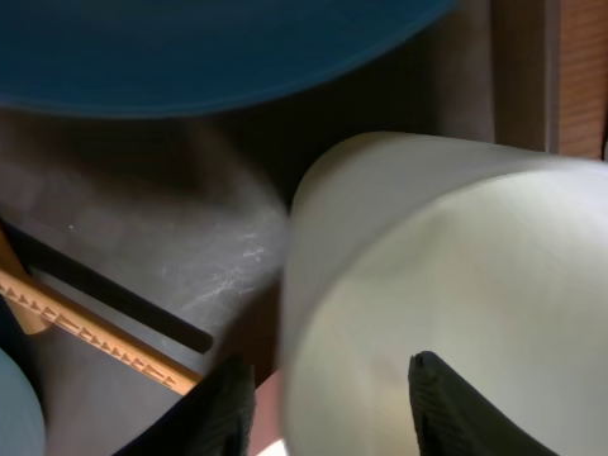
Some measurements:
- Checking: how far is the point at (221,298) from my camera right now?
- 14.3 cm.
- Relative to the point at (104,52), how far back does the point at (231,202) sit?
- 3.9 cm.
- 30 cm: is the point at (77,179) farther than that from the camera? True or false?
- False.
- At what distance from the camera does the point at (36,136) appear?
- 11.9 cm.
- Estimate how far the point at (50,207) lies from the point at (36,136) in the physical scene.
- 2.1 cm.
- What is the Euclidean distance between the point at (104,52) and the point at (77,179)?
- 4.4 cm.
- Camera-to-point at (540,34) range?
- 13.3 cm.
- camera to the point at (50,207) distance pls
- 12.5 cm.
